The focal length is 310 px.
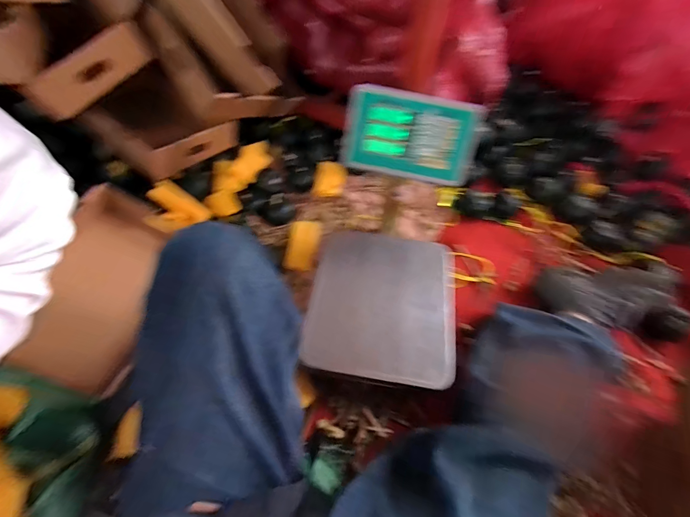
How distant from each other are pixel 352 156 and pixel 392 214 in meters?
0.21

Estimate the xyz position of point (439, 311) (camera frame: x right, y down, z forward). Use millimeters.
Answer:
(199, 110, 645)

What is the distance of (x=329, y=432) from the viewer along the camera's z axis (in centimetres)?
58.3

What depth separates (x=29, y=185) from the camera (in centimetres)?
12.3

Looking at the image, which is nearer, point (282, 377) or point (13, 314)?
point (13, 314)

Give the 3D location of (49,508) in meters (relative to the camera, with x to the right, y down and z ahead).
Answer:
(-0.450, 0.381, 0.466)

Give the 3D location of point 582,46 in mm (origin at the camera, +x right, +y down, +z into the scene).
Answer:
(786, -703, 1015)

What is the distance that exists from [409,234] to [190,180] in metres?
0.61

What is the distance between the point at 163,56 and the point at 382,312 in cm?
75.5

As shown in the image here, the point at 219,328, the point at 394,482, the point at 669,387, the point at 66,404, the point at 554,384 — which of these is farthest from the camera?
the point at 669,387

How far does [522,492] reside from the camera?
388mm

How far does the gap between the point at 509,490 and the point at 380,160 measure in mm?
558

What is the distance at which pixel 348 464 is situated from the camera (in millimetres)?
563

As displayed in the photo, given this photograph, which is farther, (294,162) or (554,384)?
(294,162)

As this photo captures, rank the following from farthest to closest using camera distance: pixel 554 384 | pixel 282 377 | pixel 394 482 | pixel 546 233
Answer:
pixel 546 233 > pixel 554 384 > pixel 394 482 > pixel 282 377

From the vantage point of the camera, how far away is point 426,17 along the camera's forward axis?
669 millimetres

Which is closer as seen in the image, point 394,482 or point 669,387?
point 394,482

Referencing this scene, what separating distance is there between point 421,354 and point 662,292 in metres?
0.55

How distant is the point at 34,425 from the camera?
0.49 meters

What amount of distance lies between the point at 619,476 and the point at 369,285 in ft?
1.83

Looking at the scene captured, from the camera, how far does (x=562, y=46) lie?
104.6cm

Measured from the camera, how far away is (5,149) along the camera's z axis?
106mm

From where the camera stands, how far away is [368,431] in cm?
57.8
